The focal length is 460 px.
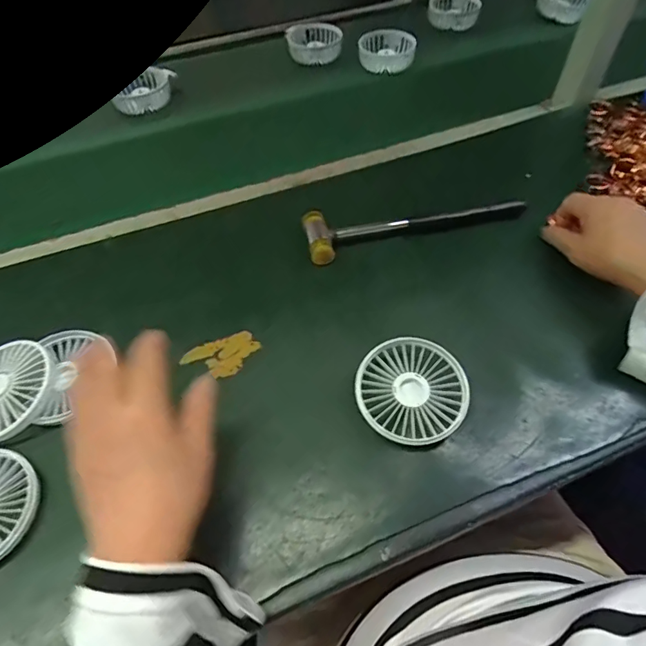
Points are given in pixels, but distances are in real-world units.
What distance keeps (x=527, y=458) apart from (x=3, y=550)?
0.389 meters

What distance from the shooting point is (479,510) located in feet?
1.101

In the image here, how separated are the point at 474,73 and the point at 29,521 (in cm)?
94.5

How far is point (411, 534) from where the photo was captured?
1.071ft

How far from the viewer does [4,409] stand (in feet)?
1.204

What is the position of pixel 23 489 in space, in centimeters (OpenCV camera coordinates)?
(-22.4, 12.4, 34.1)

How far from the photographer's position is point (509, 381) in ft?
1.300

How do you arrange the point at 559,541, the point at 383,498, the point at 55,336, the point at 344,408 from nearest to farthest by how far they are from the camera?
the point at 383,498 < the point at 344,408 < the point at 55,336 < the point at 559,541

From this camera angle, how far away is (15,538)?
32.8 cm

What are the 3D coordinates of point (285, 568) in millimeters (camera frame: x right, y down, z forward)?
(-26, 171, 318)

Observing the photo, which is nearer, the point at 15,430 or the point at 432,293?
the point at 15,430

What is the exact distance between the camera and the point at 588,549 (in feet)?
1.534

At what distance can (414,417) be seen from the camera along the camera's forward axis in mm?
365

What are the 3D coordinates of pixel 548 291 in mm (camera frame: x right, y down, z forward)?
(215, -30, 434)

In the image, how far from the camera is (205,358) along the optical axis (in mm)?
413

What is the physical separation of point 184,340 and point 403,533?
0.257 m

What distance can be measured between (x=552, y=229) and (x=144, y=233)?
0.433 m

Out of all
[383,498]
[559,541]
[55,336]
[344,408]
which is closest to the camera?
[383,498]

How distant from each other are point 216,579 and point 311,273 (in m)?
0.281

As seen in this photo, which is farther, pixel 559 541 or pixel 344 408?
pixel 559 541

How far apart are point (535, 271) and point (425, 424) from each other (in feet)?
0.665

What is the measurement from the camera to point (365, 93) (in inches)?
29.71

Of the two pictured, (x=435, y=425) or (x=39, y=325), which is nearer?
(x=435, y=425)
